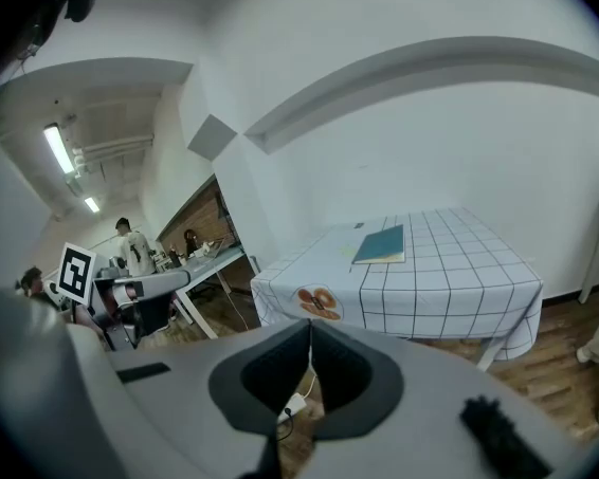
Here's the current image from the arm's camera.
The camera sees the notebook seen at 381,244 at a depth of 0.469 m.
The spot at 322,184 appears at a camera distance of 0.875 m.
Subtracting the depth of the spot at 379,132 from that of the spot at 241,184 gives 0.367 m.
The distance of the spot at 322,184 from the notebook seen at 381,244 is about 0.541 m.
